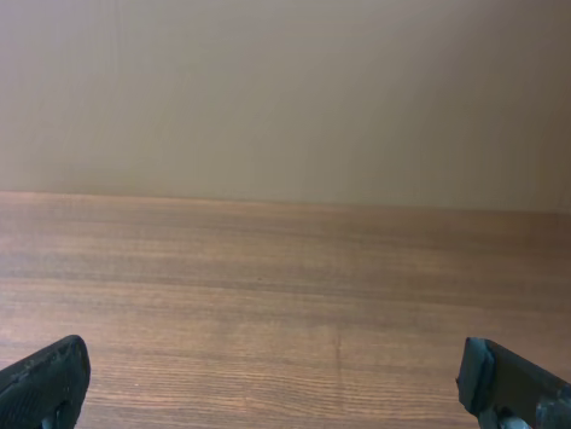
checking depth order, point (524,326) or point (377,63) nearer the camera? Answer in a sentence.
Point (524,326) is closer to the camera.
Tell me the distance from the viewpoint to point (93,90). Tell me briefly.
Depth: 561 mm.
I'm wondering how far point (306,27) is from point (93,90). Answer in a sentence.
My estimate is 317 mm.
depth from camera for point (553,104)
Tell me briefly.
571 mm or so.
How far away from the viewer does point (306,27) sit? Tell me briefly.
About 524 mm from the camera.
